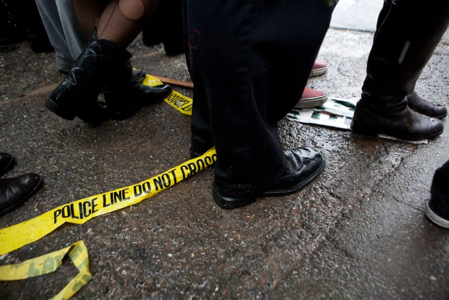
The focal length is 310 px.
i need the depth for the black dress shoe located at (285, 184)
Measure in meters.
0.760 m.
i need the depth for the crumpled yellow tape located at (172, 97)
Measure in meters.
1.184 m.
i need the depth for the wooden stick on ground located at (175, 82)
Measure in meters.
1.261 m.
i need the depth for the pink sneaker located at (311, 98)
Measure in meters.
1.062 m.
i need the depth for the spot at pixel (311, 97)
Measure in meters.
1.063 m.
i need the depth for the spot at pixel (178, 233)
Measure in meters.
0.707 m.
